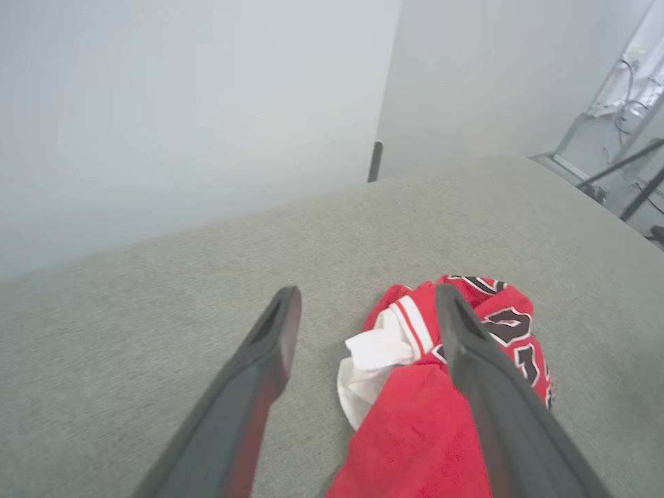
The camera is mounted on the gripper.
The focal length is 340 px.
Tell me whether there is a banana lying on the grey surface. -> No, there is no banana on the grey surface.
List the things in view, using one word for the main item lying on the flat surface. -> Cloth
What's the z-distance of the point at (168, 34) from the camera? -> 410 millimetres
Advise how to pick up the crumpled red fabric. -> Pinch a raised fold and lift gently.
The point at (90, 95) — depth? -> 425 millimetres
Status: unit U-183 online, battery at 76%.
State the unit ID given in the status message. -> Unit U-183
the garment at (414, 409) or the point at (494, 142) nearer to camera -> the garment at (414, 409)
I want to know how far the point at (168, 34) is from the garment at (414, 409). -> 478 millimetres
